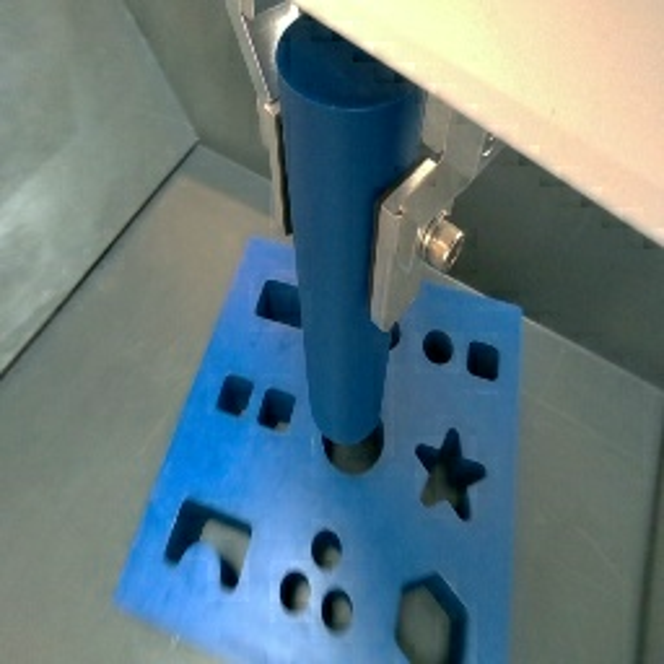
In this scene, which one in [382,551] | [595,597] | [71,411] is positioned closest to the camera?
[382,551]

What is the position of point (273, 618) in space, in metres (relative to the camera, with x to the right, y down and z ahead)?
(-0.030, 0.127, 0.237)

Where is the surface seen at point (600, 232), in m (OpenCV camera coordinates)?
(0.202, -0.055, 0.294)

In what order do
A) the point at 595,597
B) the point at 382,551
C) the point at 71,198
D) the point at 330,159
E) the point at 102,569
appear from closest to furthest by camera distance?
1. the point at 330,159
2. the point at 382,551
3. the point at 595,597
4. the point at 102,569
5. the point at 71,198

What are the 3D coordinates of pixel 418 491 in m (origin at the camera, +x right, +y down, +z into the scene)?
(0.061, 0.078, 0.263)

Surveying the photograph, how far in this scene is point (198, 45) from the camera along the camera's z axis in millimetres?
405

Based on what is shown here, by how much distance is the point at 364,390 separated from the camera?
0.18 m

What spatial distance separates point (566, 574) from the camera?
0.28 meters

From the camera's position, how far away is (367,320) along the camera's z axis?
14.7 centimetres

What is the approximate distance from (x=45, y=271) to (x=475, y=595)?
42.5 cm

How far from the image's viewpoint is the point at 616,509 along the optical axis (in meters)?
0.30

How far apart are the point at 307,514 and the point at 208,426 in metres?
0.09

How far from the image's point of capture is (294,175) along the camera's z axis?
11.5 centimetres

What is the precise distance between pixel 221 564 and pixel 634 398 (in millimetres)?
338

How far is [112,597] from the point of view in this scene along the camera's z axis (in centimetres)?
29.2

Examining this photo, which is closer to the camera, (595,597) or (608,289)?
(595,597)

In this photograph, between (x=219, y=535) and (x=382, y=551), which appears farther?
(x=219, y=535)

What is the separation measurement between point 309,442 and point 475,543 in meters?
0.12

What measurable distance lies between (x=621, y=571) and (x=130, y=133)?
0.54m

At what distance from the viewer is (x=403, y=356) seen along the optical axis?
0.30 m

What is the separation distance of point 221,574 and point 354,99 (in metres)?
0.23

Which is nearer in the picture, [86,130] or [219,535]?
[219,535]

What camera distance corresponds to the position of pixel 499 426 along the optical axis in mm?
277
